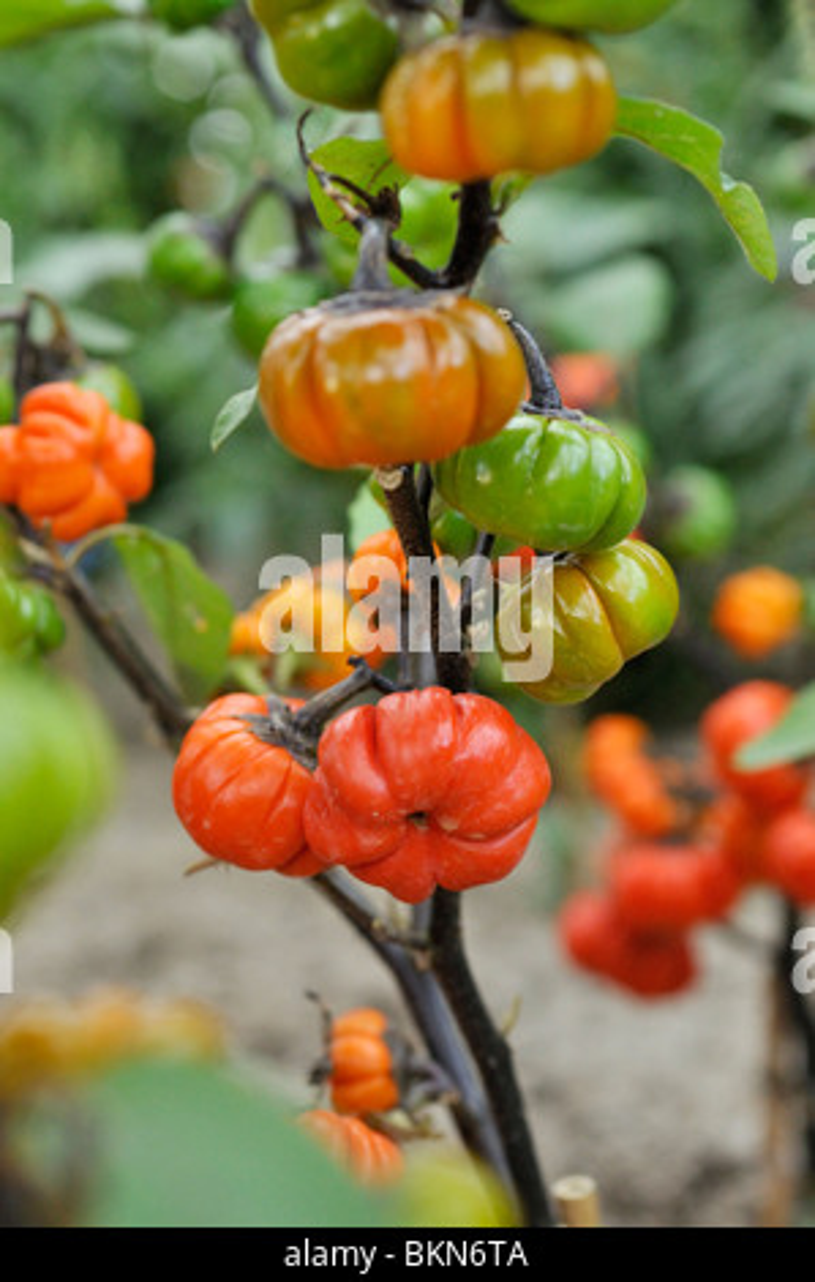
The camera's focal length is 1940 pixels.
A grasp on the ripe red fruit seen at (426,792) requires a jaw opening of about 52 millimetres.
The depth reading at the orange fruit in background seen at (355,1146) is 451 millimetres.
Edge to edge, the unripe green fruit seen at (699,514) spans 42 millimetres.
